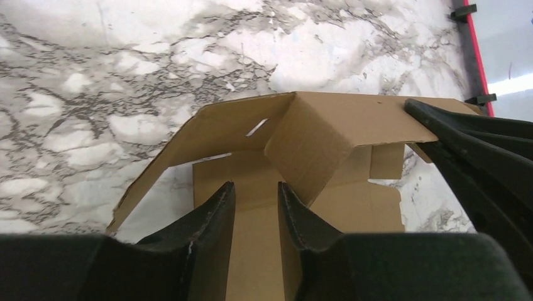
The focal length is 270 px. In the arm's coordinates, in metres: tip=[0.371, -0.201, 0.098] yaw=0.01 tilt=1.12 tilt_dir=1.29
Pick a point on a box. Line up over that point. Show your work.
Box: pixel (320, 141)
Where the gripper would land: (206, 191)
Gap right in the picture ≈ 0.017 m
Gap up in the picture ≈ 0.021 m
Picture right, in the arm's axes = (cos(yaw), sin(yaw)) = (cos(0.01), sin(0.01)) = (1.000, 0.010)
Picture up, in the arm's axes = (-sin(yaw), cos(yaw)) = (-0.010, 1.000)
Move = gap right × picture right + gap up × picture up = 0.017 × (1.000, 0.010) + 0.021 × (-0.010, 1.000) = (0.017, 0.021) m
Goal = tip + move = (0.371, -0.201) + (0.017, 0.021) = (0.388, -0.180) m
Length of the move = √(0.017² + 0.021²) = 0.027 m
Lined up before moving (within 0.02 m)? 0.027 ≥ 0.02, so no
